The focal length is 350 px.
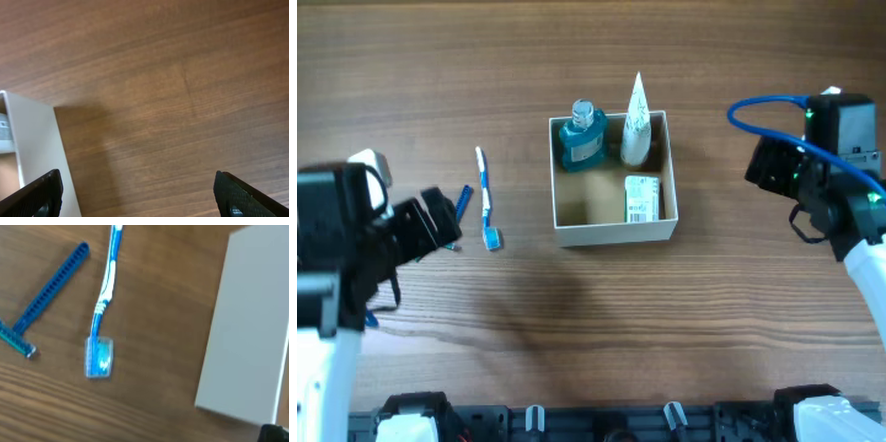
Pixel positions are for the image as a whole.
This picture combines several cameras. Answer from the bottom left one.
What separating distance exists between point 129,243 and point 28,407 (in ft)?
0.590

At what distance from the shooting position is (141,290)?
33.5 centimetres

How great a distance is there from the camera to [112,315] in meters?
0.322

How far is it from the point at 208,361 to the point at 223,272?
9.6cm

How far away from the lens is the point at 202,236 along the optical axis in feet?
1.205

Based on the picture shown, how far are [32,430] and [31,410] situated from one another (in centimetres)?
1.7

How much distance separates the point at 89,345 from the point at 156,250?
117 mm

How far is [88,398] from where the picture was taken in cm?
31.0

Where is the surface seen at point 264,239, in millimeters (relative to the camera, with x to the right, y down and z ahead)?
(106, -85, 324)

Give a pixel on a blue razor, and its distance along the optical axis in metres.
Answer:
(41, 302), 0.288 metres

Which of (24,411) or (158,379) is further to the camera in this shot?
(158,379)

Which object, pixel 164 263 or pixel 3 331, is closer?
pixel 3 331

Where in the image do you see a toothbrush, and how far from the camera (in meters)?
[106,282], 0.314 meters

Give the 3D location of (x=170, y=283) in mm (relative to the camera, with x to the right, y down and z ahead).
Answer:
(24, -50, 349)

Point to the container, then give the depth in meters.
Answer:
[251, 330], 0.305 meters

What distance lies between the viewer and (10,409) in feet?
0.922

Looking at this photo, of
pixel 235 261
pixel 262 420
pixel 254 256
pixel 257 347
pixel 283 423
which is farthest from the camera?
pixel 283 423

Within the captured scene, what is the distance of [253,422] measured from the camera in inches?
10.92

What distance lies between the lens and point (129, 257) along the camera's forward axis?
1.090 feet

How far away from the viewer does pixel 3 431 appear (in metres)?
0.278
